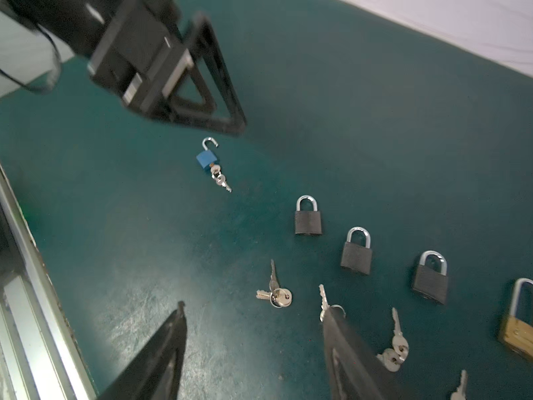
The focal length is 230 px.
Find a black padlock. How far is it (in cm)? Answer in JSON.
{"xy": [431, 282], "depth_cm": 24.1}
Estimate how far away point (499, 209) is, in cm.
27.9
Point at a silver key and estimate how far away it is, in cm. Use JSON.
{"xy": [464, 381], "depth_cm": 21.1}
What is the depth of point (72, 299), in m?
0.275
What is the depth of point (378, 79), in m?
0.392
